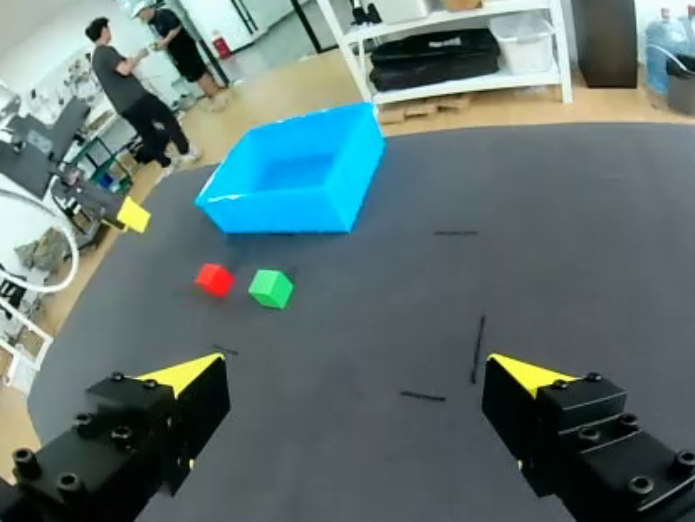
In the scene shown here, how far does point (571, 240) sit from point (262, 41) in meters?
4.35

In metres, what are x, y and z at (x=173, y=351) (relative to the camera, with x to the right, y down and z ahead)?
(-0.222, 0.118, 0.405)

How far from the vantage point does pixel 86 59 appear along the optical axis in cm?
338.5

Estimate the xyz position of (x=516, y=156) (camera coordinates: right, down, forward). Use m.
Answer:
(0.194, -0.119, 0.365)

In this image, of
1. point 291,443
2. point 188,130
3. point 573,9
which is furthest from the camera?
point 188,130

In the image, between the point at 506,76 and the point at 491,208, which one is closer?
the point at 491,208

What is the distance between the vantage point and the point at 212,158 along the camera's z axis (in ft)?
8.82

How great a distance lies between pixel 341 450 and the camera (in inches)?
10.04

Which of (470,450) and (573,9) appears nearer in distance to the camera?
(470,450)

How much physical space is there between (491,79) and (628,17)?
862 millimetres

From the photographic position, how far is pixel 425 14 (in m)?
1.33

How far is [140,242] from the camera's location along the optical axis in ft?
2.10

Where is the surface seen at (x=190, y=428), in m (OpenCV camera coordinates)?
(-0.043, 0.047, 0.083)

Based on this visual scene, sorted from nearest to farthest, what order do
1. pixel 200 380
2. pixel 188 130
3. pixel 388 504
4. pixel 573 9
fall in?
1. pixel 200 380
2. pixel 388 504
3. pixel 573 9
4. pixel 188 130

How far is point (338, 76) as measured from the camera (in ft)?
8.96

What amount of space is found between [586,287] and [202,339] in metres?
0.41

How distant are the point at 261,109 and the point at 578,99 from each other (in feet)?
8.39

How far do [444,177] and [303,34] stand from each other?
3928 mm

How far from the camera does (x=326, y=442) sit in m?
0.27

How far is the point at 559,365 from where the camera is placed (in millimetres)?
223

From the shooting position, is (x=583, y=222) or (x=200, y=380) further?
(x=583, y=222)

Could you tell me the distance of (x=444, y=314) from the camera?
293mm

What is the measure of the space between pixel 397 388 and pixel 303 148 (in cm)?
38.7
